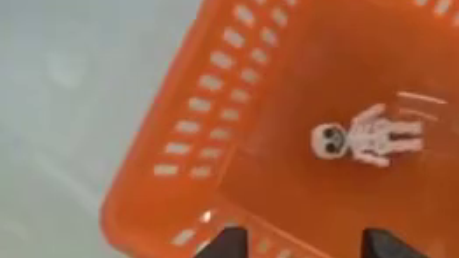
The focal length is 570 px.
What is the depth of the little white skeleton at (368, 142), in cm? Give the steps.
Actual size: about 1.7 cm
Edges: (358, 114), (377, 165)
Size in pixels = sqrt((377 - 358)^2 + (165 - 114)^2) = 54 px
Depth = focal length * actual size / size in pixels = 570 * 1.7 / 54 = 17.9 cm
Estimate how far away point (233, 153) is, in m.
0.197
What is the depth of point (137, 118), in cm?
20.7
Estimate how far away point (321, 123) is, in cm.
19.4
